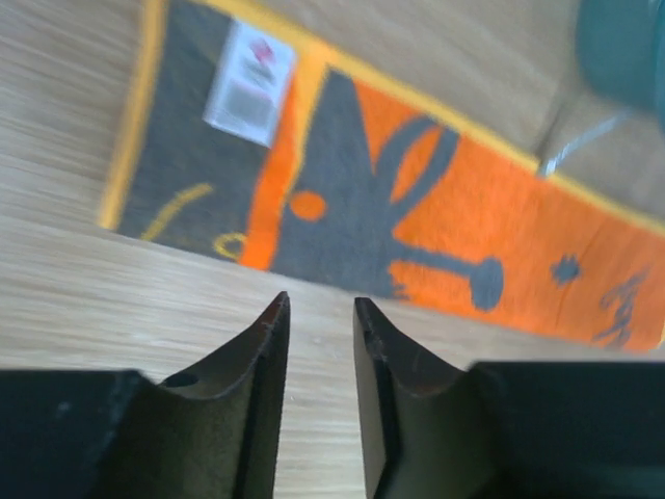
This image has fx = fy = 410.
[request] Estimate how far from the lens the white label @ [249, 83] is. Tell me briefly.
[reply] Close to 19.5 cm.
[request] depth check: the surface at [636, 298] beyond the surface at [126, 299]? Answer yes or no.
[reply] Yes.
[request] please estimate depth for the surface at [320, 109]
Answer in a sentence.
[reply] The surface at [320, 109] sits about 21.5 cm away.
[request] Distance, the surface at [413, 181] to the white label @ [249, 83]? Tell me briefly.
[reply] Just about 11.2 cm.
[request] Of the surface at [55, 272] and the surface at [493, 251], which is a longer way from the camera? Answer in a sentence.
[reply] The surface at [493, 251] is deeper.
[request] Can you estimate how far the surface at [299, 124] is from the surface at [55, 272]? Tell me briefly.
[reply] Roughly 14.4 cm.
